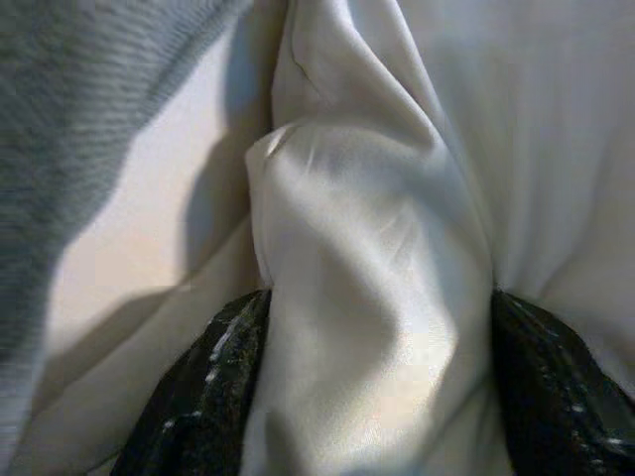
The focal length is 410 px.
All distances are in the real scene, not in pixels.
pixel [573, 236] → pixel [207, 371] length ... 9 centimetres
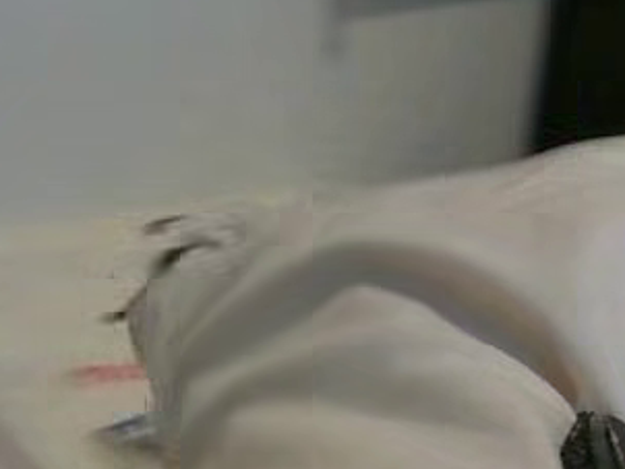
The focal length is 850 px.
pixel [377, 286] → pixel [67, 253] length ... 84 centimetres
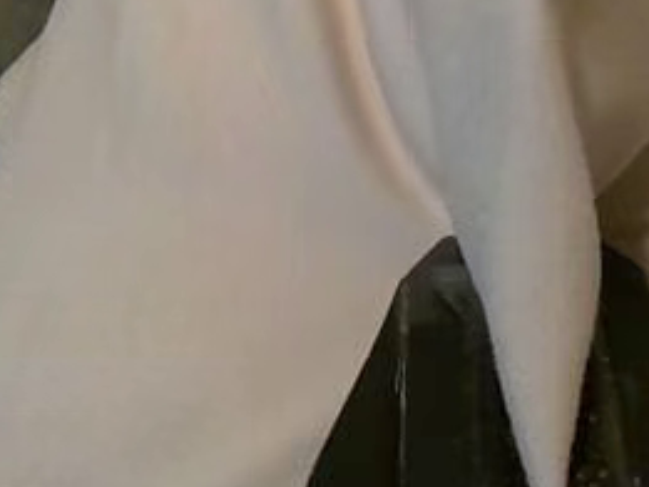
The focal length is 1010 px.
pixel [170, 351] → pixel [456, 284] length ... 5 centimetres
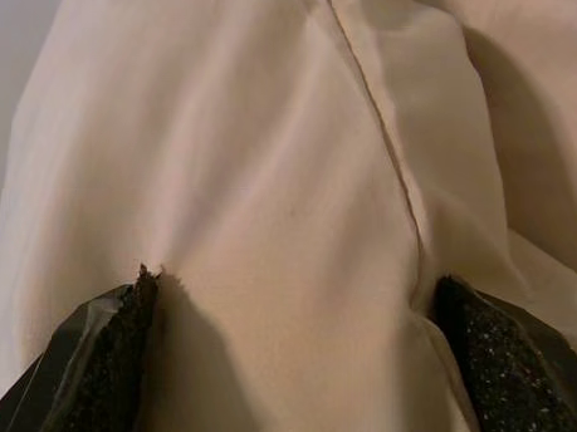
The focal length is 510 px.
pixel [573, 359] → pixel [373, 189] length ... 5 centimetres
